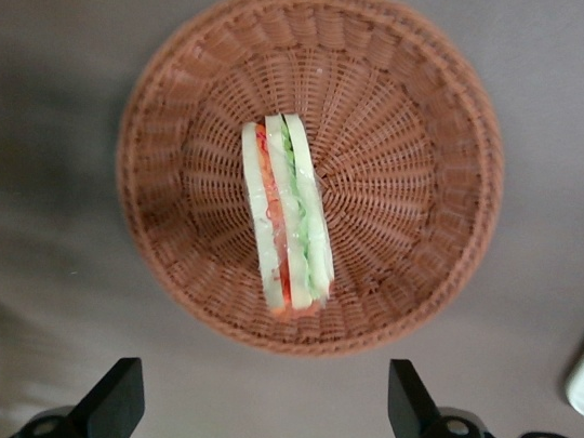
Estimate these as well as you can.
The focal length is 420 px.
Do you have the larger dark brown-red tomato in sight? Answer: no
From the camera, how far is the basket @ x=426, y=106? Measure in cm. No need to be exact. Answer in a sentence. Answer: The picture puts the basket @ x=426, y=106 at a depth of 32 centimeters.
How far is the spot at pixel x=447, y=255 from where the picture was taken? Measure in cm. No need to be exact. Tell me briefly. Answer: The depth of the spot at pixel x=447, y=255 is 34 centimeters.
